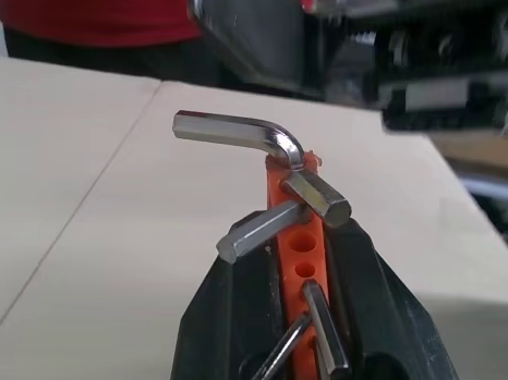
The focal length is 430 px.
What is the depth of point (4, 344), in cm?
23.2
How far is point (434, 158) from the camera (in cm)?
54.9
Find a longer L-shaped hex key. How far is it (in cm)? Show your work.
Position in the image: (227, 129)
Endpoints: (173, 116), (302, 150)
Apparent span = sqrt((302 - 173)^2 + (150 - 116)^2) = 133 px
Actual span: about 2.8 cm
Distance from the camera = focal length * actual span / apparent span = 430 * 2.8 / 133 = 9.1 cm
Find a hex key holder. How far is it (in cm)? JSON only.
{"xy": [301, 254], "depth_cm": 7.4}
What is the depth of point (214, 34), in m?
0.093
